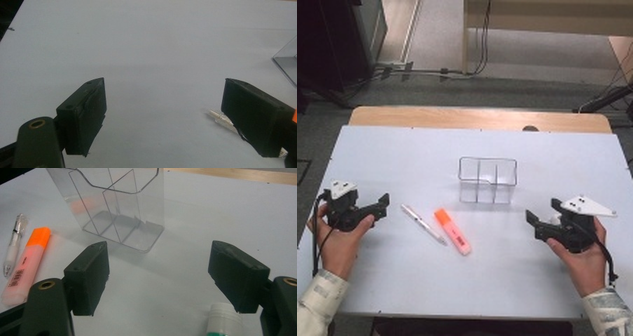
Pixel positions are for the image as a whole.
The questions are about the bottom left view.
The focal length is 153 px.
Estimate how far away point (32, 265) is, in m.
0.194
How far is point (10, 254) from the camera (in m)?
0.218
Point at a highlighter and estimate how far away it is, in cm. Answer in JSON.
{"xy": [28, 263], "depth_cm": 19.4}
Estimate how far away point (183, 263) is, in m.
0.188
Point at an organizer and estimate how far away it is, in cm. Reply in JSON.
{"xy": [115, 206], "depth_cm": 16.2}
